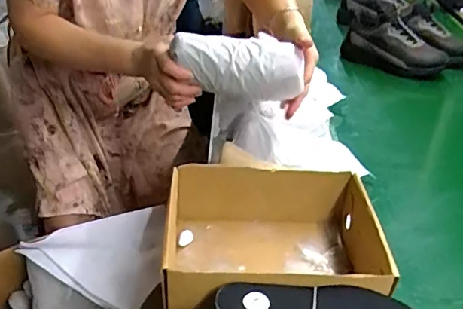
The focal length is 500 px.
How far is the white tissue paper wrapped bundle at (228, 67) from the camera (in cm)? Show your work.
Opposite edges: (170, 55), (304, 56)
Physical span ≈ 20.5 cm
Span in the image = sqrt((304 - 170)^2 + (56 - 55)^2) = 134 px
Depth = focal length * physical span / span in the image = 500 * 20.5 / 134 = 76.5 cm
